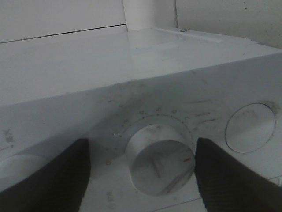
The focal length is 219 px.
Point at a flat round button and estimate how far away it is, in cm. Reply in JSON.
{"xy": [249, 128], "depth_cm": 14.1}
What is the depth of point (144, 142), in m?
0.116
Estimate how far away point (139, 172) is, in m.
0.117
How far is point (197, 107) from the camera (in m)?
0.129
